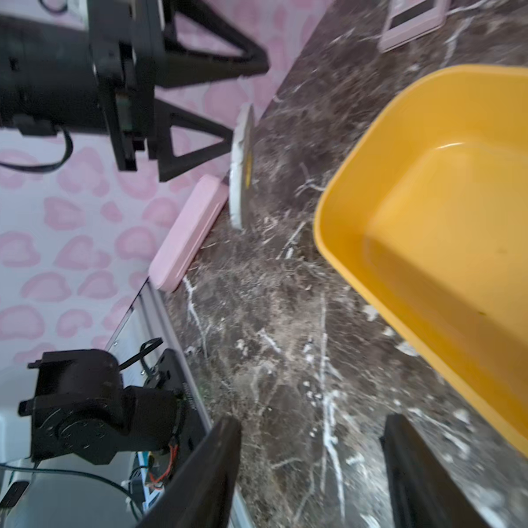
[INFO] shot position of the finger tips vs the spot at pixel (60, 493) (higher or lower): higher
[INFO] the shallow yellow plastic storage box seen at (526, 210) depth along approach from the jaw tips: 5.8 inches
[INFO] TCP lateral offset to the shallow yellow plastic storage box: right by 6.2 inches
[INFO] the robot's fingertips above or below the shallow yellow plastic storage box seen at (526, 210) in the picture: below
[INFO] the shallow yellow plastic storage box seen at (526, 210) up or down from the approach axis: up
